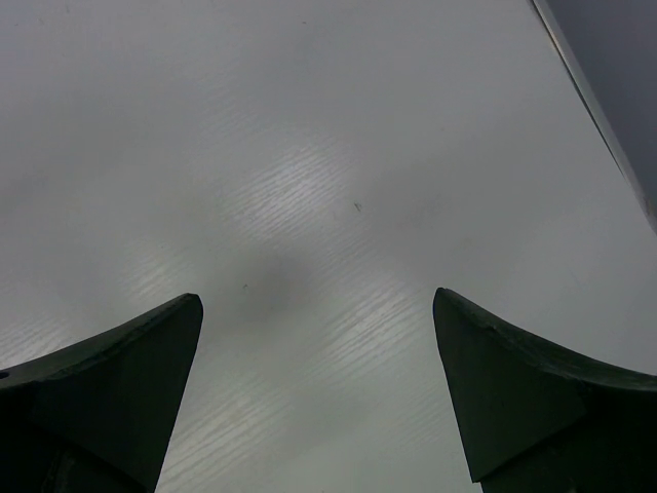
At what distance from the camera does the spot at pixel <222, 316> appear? ~25.9 cm
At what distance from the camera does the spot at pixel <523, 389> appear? ~8.1 cm
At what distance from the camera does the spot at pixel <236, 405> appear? ~26.0 cm
